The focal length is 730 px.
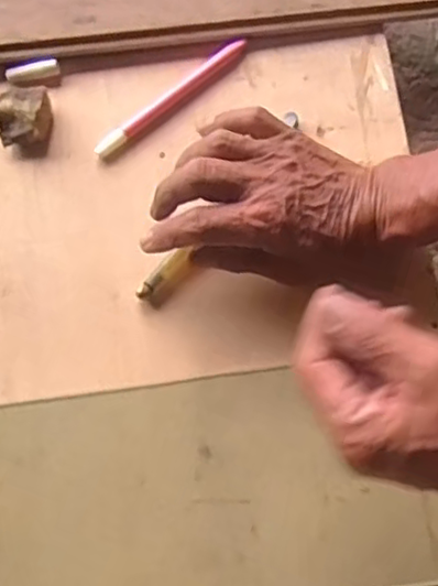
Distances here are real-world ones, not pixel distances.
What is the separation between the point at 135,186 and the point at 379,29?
205 millimetres

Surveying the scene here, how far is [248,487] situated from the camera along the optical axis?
46.3cm

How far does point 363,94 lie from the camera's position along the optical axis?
513mm

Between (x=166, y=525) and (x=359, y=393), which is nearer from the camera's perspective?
(x=359, y=393)

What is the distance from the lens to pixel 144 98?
522 millimetres

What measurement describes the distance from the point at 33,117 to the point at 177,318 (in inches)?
6.53

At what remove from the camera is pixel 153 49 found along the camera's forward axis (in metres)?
0.523

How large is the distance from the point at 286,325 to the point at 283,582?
0.161m

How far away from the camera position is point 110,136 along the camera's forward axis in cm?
51.0

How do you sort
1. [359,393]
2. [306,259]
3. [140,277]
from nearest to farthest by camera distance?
[359,393]
[306,259]
[140,277]

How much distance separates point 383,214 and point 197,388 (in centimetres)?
16.2

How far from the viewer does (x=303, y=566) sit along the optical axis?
45.2 cm

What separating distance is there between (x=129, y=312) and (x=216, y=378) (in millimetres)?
73

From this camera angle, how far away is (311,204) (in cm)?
43.7

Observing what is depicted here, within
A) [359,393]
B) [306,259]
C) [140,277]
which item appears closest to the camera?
[359,393]

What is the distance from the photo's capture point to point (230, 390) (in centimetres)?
47.5

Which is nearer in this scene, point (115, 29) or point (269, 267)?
point (269, 267)

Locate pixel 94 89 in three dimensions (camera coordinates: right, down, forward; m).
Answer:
(-0.087, -0.143, 0.528)

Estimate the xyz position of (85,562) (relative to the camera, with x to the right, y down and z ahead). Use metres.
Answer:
(-0.083, 0.168, 0.463)

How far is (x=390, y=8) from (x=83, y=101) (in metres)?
0.224

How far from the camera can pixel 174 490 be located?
0.468 meters

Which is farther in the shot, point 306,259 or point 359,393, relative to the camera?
point 306,259

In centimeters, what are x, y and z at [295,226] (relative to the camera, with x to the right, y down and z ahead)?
(4.6, -3.9, 43.2)
